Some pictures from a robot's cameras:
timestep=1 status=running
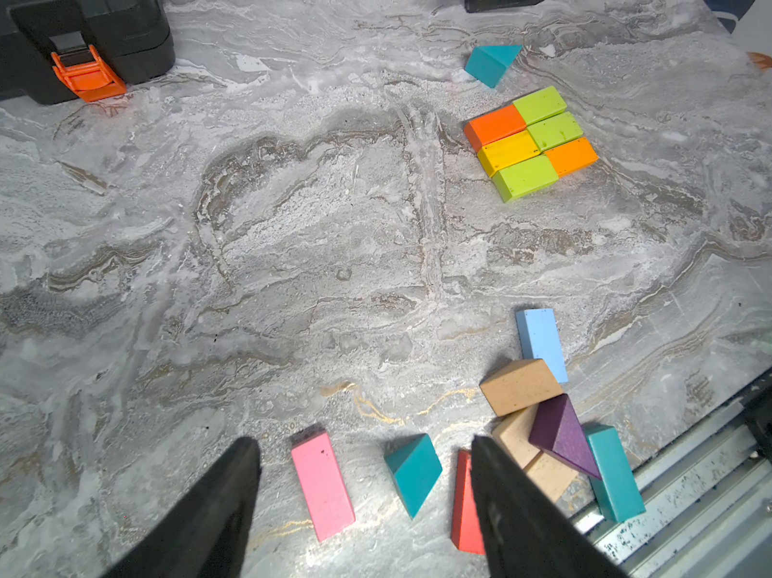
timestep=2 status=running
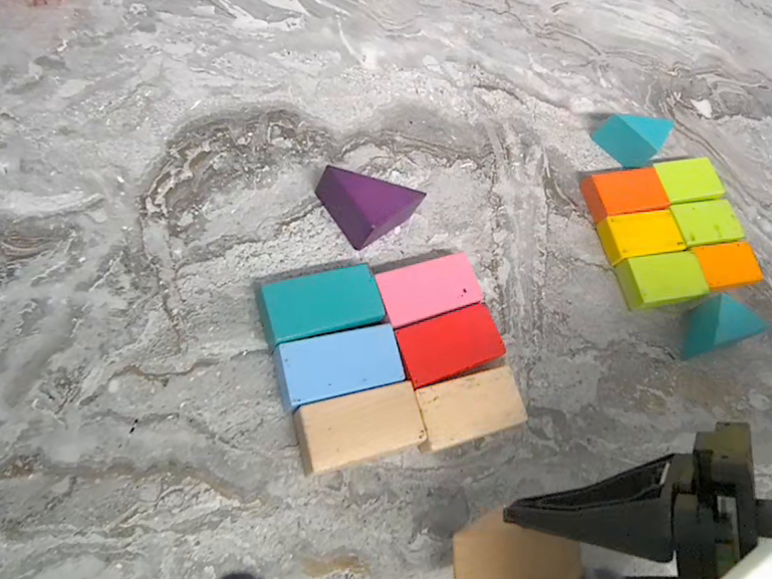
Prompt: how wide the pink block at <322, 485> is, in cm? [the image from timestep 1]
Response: 3.0

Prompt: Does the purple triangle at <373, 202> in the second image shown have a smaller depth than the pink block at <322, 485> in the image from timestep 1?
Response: no

